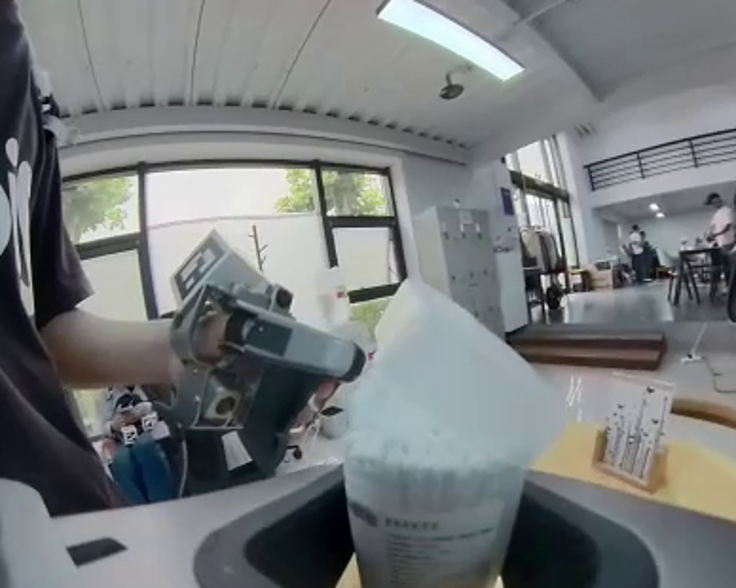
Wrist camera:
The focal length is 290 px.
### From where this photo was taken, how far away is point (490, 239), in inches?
Depth: 130.8 in.

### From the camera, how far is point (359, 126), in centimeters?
About 297.6 cm from the camera.

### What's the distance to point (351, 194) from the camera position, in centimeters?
336.8 cm from the camera.

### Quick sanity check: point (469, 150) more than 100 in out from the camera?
Yes.

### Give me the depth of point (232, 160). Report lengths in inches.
Roughly 107.2 in.

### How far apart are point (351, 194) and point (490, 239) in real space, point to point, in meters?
Roughly 1.767 m.

